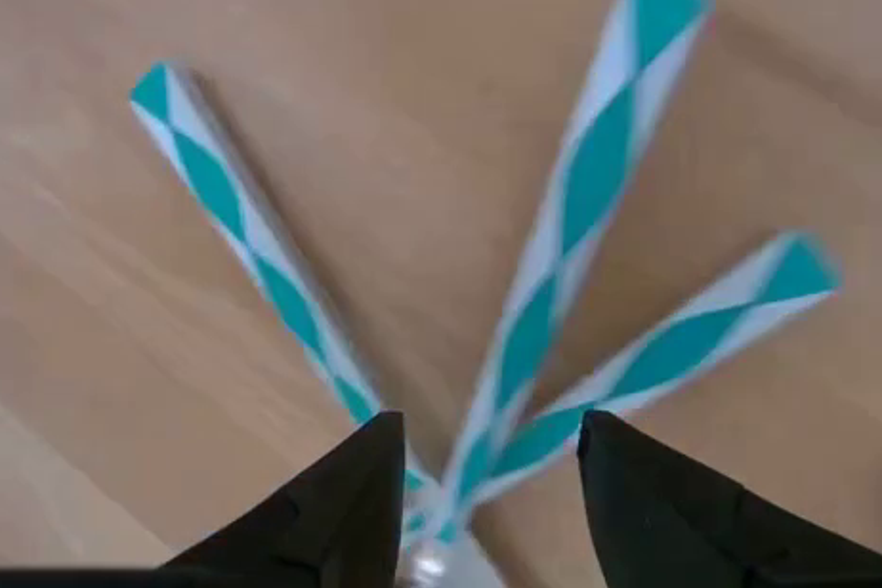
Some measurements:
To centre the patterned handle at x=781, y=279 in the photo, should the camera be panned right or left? right
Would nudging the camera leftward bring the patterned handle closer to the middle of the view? no
